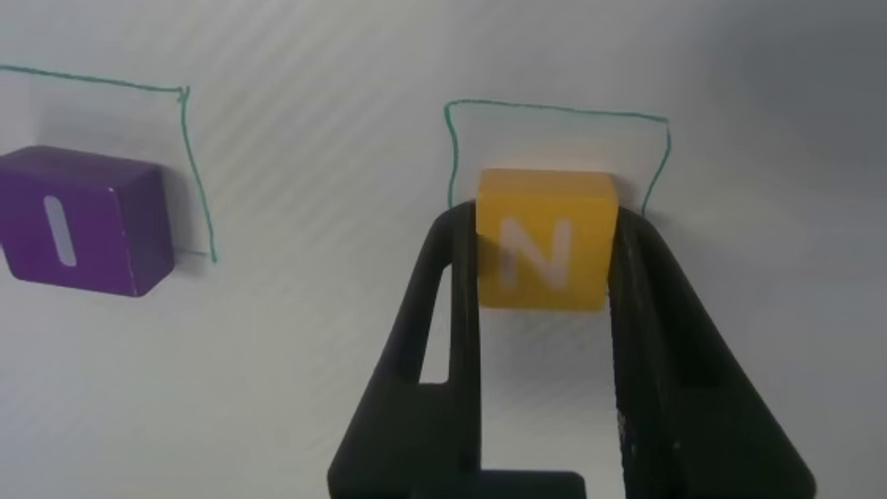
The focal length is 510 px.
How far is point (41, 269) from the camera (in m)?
0.115
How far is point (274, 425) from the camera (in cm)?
15.8
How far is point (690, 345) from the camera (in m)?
0.087
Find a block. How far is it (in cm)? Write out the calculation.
Location: (85, 232)
Edges: (76, 286), (95, 154)
Apparent size = √((95 − 76)² + (286 − 154)²) = 133 px
Physical size ≈ 3.1 cm
Distance from the camera = focal length × physical size / apparent size = 510 × 3.1 / 133 = 11.9 cm
